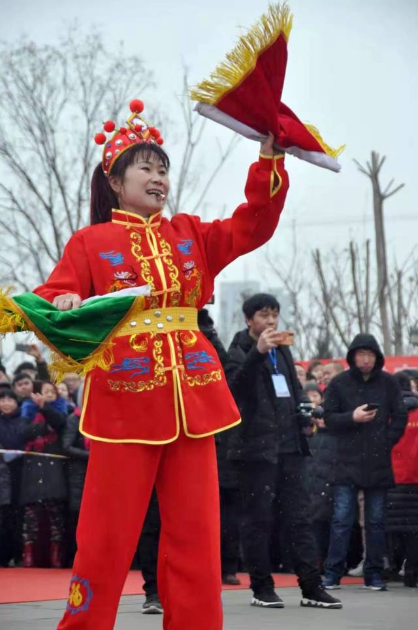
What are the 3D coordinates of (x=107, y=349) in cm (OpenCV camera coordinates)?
(-38, 13, 423)

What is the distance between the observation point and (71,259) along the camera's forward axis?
14.5 feet

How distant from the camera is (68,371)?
418 cm

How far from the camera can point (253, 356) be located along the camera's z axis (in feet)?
24.9

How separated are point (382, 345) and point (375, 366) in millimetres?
22621

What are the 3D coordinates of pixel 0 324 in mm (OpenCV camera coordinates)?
(-752, 34, 4109)

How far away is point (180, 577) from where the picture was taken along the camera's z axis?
13.8 ft

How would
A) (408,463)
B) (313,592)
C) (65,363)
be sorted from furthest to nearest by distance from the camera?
(408,463)
(313,592)
(65,363)

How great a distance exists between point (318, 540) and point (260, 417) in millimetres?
2699

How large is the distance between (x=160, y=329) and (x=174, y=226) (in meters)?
0.49

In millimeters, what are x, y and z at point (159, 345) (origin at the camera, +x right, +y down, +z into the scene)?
(-190, 115, 4324)

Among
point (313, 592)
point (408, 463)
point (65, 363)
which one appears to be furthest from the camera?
point (408, 463)

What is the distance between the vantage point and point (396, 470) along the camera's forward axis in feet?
30.3

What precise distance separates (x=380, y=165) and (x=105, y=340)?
25.6 metres

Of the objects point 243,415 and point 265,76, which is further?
point 243,415

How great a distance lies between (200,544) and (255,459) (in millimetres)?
3441

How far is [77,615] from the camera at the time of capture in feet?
13.5

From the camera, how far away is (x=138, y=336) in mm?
4324

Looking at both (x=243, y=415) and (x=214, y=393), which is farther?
(x=243, y=415)

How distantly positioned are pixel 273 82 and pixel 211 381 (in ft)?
3.84

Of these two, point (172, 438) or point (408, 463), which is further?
point (408, 463)

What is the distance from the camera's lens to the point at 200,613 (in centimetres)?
415

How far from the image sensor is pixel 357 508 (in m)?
10.0
